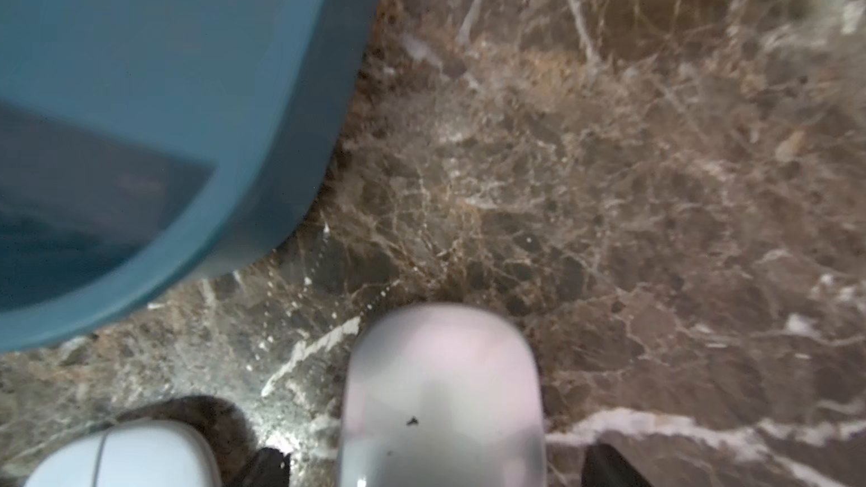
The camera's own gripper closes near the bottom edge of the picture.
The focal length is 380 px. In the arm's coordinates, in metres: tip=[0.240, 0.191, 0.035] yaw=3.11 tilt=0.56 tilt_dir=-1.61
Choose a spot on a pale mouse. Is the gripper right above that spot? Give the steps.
Pale mouse: at (443, 441)
Spot straight below the gripper: (432, 465)
Gap right in the picture: about 0.002 m
Gap up in the picture: about 0.005 m
Picture right, in the arm's axes = (cos(yaw), sin(yaw)) = (cos(3.11), sin(3.11)) = (-1.000, 0.032)
Picture up, in the arm's axes = (-sin(yaw), cos(yaw)) = (-0.032, -1.000)
Move = gap right * picture right + gap up * picture up = 0.002 * (-1.000, 0.032) + 0.005 * (-0.032, -1.000) = (-0.002, -0.005) m
Target = tip + move = (0.240, 0.191) + (-0.002, -0.005) = (0.238, 0.186) m
Distance to move = sqrt((-0.002)^2 + (-0.005)^2) = 0.005 m
Lined up (within 0.02 m)? 0.005 < 0.02, so yes
